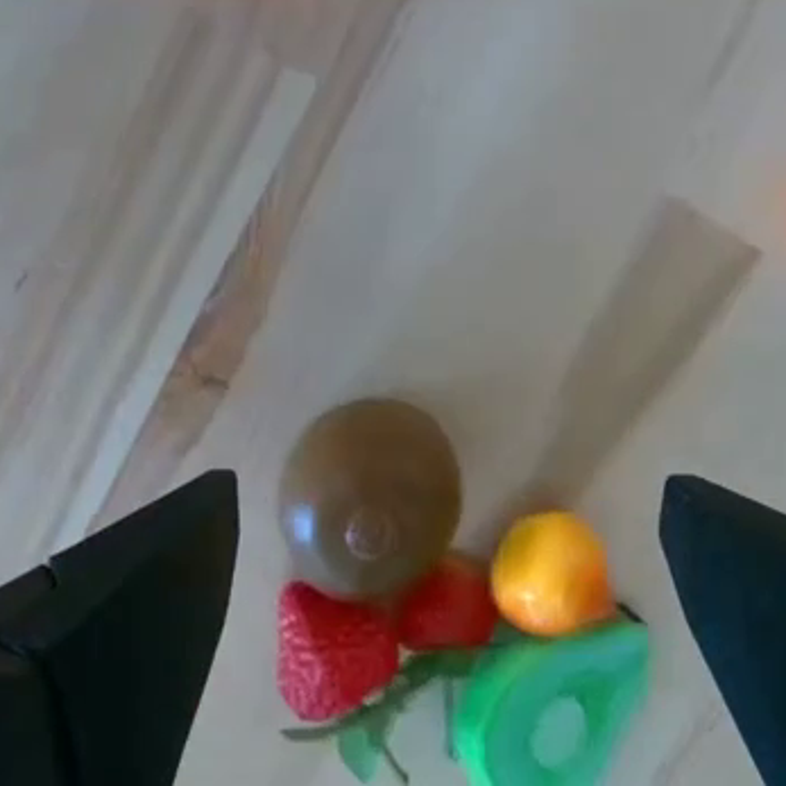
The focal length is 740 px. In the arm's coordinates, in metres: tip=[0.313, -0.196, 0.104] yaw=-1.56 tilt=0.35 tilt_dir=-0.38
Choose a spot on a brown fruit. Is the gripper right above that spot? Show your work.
Brown fruit: pixel (372, 472)
Where the gripper would land: (385, 454)
Offset right in the picture: about -0.004 m
Offset up in the picture: about -0.004 m
Picture right, in the arm's axes = (cos(yaw), sin(yaw)) = (cos(-1.56), sin(-1.56)) = (0.011, -1.000)
Picture up, in the arm's axes = (-sin(yaw), cos(yaw)) = (1.000, 0.011)
Move = offset right * picture right + offset up * picture up = -0.004 * (0.011, -1.000) + (-0.004) * (1.000, 0.011) = (-0.004, 0.004) m
Target = tip + move = (0.313, -0.196) + (-0.004, 0.004) = (0.309, -0.192) m
Length of the move = sqrt((-0.004)^2 + 0.004^2) = 0.006 m
Lined up (within 0.02 m)? 0.006 < 0.02, so yes
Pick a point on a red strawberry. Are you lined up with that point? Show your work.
Red strawberry: pixel (338, 639)
Where the gripper would land: (385, 454)
Offset right in the picture: about -0.011 m
Offset up in the picture: about -0.046 m
Picture right, in the arm's axes = (cos(yaw), sin(yaw)) = (cos(-1.56), sin(-1.56)) = (0.011, -1.000)
Picture up, in the arm's axes = (-sin(yaw), cos(yaw)) = (1.000, 0.011)
Move = offset right * picture right + offset up * picture up = -0.011 * (0.011, -1.000) + (-0.046) * (1.000, 0.011) = (-0.046, 0.010) m
Target = tip + move = (0.313, -0.196) + (-0.046, 0.010) = (0.267, -0.186) m
Length of the move = sqrt((-0.046)^2 + 0.010^2) = 0.047 m
Lined up (within 0.02 m)? 0.047 >= 0.02, so no
